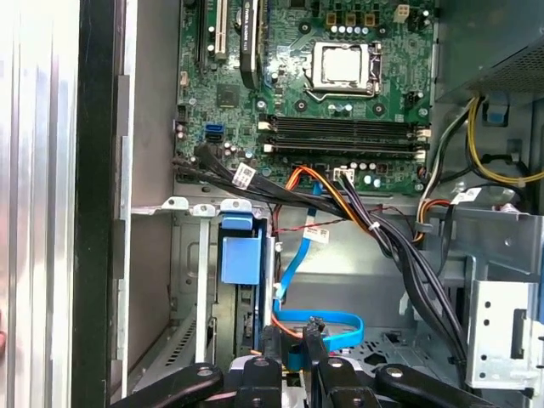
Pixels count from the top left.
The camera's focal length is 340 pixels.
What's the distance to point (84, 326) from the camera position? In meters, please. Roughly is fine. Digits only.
0.17

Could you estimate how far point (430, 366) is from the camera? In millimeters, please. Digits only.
290

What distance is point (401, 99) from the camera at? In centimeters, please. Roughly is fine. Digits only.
32

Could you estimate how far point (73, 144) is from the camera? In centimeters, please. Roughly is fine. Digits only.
35

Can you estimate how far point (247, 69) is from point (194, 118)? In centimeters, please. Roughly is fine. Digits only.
9

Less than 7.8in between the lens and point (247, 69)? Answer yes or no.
no

